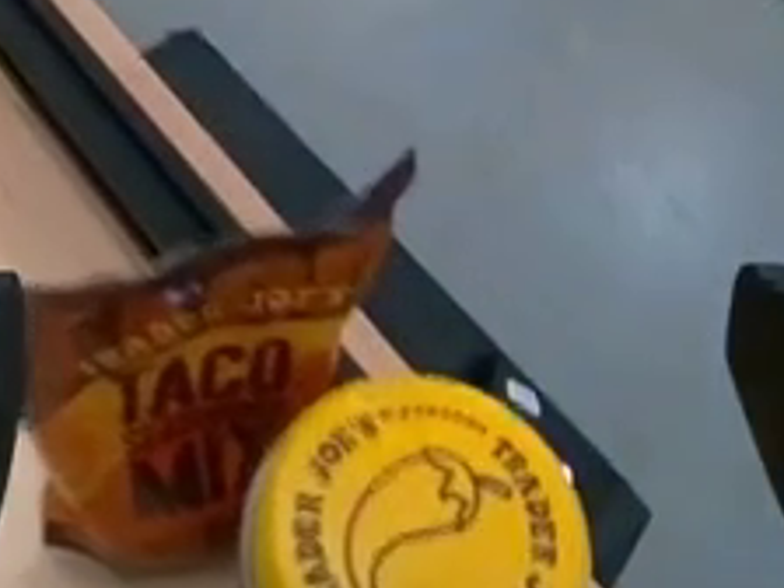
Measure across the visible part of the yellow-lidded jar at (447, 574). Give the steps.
Real size ≈ 4.8 cm
Edge pixels: (246, 574), (589, 574)
Apparent size = 589 - 246 = 343 px
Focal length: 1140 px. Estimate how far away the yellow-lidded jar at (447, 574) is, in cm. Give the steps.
Distance = focal length * real size / apparent size = 1140 * 4.8 / 343 = 16.0 cm
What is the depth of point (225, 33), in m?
1.53
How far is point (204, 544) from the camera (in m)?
0.25
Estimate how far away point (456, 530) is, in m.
0.16
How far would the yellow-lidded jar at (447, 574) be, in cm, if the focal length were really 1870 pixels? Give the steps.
Distance = focal length * real size / apparent size = 1870 * 4.8 / 343 = 26.2 cm
